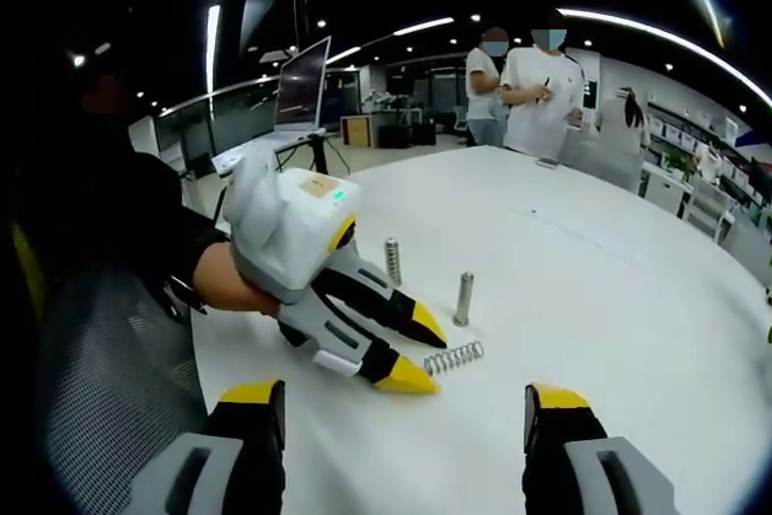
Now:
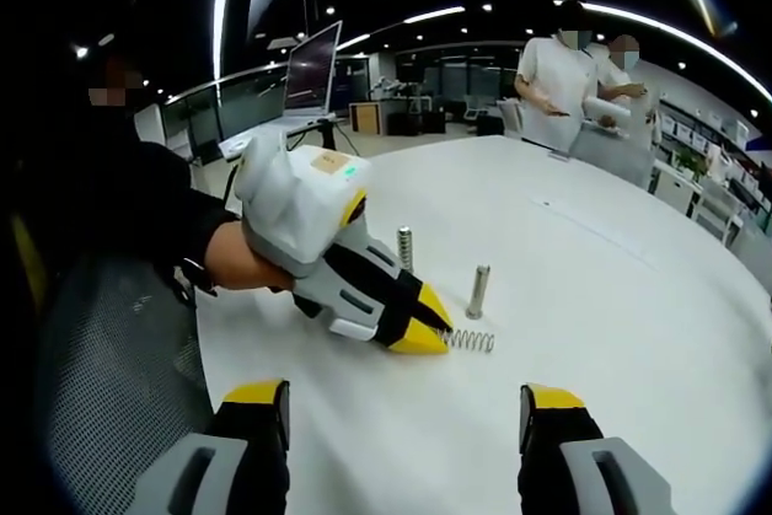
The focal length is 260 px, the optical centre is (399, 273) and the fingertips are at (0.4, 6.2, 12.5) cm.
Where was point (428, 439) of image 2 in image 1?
[423, 448]
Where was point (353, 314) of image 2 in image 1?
[338, 347]
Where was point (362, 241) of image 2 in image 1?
[353, 264]
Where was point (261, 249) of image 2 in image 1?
[249, 273]
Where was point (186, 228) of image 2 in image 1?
[178, 243]
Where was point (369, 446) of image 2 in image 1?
[365, 456]
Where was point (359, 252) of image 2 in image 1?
[351, 275]
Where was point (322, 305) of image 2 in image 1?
[307, 335]
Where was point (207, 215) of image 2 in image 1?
[198, 233]
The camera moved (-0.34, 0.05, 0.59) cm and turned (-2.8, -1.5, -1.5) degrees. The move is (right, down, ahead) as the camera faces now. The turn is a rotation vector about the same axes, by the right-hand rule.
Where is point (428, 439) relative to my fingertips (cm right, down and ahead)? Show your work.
Match in image 1: (423, 448)
Lens distortion: too large to triangulate
Estimated depth: about 15.9 cm
Right of the camera: about 2.1 cm
Down from the camera: about 11.9 cm
From the fingertips = (right, down, depth) - fingertips = (2.1, 11.9, 15.9) - (0.4, 6.2, 12.5) = (1.7, 5.7, 3.4) cm
Between the fingers? no
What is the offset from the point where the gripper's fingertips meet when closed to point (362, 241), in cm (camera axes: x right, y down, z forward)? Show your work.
Match in image 1: (353, 264)
Lens distortion: small
With the camera's turn undone = (353, 264) rotated by (2.8, 1.5, 1.5) degrees = (360, 250)
Disparity in y = 250 - 241 = 9 px, too small to triangulate
Estimated depth: about 20.8 cm
Right of the camera = (x - centre x) * depth / focal length = (362 - 399) * 20.8 / 260 = -3.0 cm
Down from the camera = (y - centre y) * depth / focal length = (241 - 273) * 20.8 / 260 = -2.6 cm
From the fingertips = (right, down, depth) - fingertips = (-3.0, -2.6, 20.8) - (0.4, 6.2, 12.5) = (-3.4, -8.8, 8.3) cm
Between the fingers? no
